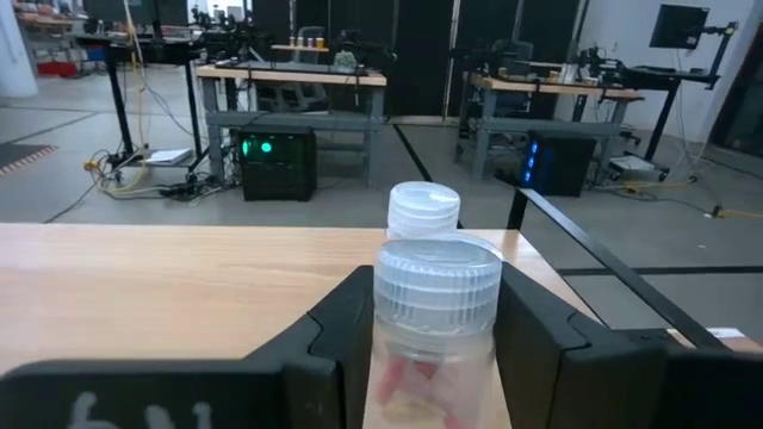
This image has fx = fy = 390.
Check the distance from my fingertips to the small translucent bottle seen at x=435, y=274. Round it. 2 centimetres.
